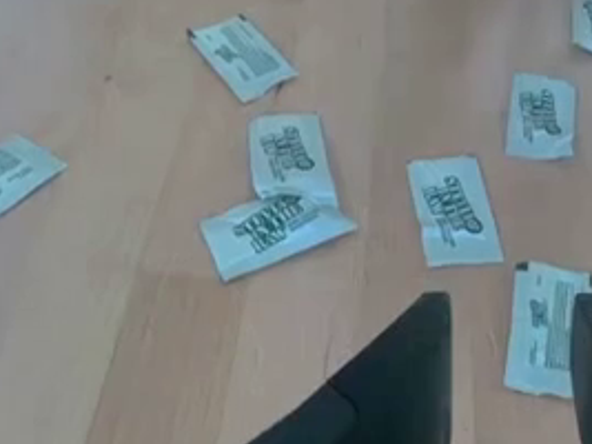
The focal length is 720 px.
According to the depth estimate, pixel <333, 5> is 42.5cm from the camera.
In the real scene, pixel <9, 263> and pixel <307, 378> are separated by 13.6cm, point to point.
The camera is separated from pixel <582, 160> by 34.3cm.
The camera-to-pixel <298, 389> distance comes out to 28.3cm.
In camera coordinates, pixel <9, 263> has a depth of 32.9cm.
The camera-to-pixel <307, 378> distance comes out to 28.6cm.
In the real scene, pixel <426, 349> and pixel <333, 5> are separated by 37.1cm, point to point.
